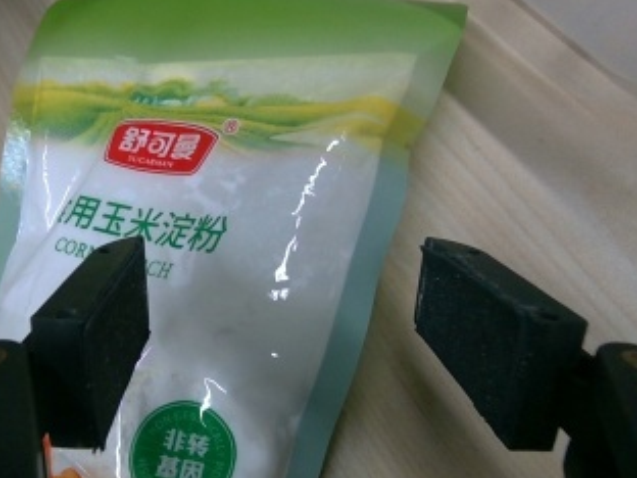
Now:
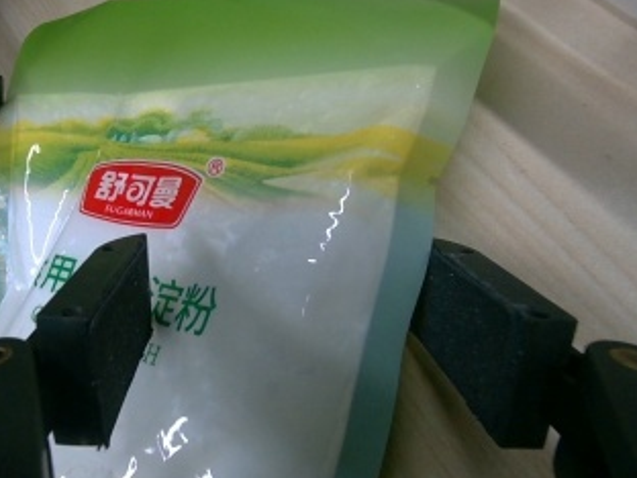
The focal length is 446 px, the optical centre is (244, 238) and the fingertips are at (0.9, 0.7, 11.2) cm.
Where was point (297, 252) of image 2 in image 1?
[299, 188]
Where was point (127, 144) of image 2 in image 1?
[149, 105]
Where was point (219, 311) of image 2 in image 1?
[229, 234]
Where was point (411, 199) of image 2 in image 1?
[391, 156]
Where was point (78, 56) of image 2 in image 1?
[105, 28]
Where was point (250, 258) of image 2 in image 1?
[258, 194]
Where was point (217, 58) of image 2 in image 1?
[234, 38]
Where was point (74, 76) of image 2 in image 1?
[100, 45]
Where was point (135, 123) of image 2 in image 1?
[157, 89]
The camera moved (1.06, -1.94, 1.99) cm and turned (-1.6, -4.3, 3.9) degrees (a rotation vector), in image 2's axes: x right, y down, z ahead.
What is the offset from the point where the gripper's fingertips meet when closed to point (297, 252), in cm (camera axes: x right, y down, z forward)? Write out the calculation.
Match in image 1: (299, 188)
Lens distortion: small
Without the rotation = (299, 188) rotated by (1.6, 4.3, -3.9) degrees = (330, 170)
Shift in y = 170 - 252 = -82 px
Pixels from centre = 170 - 238 = -68 px
Depth = (focal length · move down - pixels from centre · move ahead) / shift = (446 · (-1.94) - (-68) · 1.99) / (-82) = (-865.24 - (-135.32)) / (-82) = -729.92 / (-82) = 8.9 cm
Right of the camera = (x - centre x) · depth / focal length = (297 - 244) · 8.9 / 446 = 1.1 cm
Down from the camera = (y - centre y) · depth / focal length = (252 - 238) · 8.9 / 446 = 0.3 cm
Offset = (right, down, depth) - fingertips = (1.1, 0.3, 8.9) - (0.9, 0.7, 11.2) = (0.2, -0.4, -2.3) cm
Would the fingertips close on that exact spot? maybe
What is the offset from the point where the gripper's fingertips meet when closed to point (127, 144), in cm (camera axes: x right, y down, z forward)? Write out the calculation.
Match in image 1: (149, 105)
Lens distortion: small
Without the rotation = (149, 105) rotated by (1.6, 4.3, -3.9) degrees = (174, 99)
Shift in x = 174 - 127 = 47 px
Pixels from centre = 174 - 244 = -70 px
Depth = (focal length · move right - pixels from centre · move ahead) / shift = (446 · 1.06 - (-70) · 1.99) / 47 = (472.76 - (-139.3)) / 47 = 612.06 / 47 = 13.0 cm
Right of the camera = (x - centre x) · depth / focal length = (127 - 244) · 13.0 / 446 = -3.4 cm
Down from the camera = (y - centre y) · depth / focal length = (144 - 238) · 13.0 / 446 = -2.7 cm
Offset = (right, down, depth) - fingertips = (-3.4, -2.7, 13.0) - (0.9, 0.7, 11.2) = (-4.3, -3.4, 1.8) cm
Would the fingertips close on that exact spot? no
